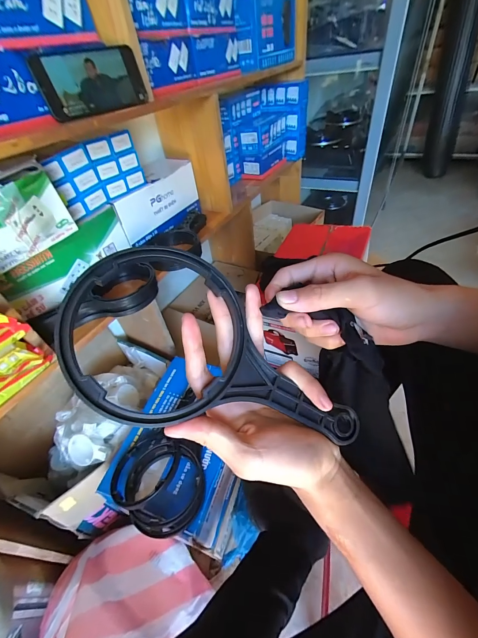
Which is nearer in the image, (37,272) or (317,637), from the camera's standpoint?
(317,637)

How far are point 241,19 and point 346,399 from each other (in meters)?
1.046

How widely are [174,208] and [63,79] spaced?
1.115ft

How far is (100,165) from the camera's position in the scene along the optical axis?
0.556 meters

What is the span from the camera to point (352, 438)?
227 mm

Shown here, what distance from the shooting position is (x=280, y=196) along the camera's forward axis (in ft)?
4.434

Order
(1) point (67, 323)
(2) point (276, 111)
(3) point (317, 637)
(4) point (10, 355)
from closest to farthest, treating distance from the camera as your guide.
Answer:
(1) point (67, 323) → (3) point (317, 637) → (4) point (10, 355) → (2) point (276, 111)

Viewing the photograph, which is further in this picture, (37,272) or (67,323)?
(37,272)

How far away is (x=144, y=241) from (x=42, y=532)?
2.195 ft

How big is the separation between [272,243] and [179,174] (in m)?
0.593

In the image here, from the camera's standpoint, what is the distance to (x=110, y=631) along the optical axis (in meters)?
0.480

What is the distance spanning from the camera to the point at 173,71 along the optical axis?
60.1cm

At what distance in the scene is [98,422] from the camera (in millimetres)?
590

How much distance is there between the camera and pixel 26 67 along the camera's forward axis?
0.395 m

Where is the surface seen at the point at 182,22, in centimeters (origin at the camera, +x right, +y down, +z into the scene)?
(-12.5, -65.5, 61.0)

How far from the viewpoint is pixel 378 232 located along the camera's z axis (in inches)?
74.94

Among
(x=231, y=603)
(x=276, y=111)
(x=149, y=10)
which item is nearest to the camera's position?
(x=231, y=603)

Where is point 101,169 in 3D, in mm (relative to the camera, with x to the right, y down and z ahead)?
(-279, -303, 562)

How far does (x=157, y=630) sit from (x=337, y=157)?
62.89 inches

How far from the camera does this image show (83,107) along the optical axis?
44.3 centimetres

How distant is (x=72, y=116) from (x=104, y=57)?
0.112m

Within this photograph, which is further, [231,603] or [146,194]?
[146,194]

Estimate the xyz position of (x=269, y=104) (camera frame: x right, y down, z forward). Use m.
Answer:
(0.118, -0.822, 1.060)
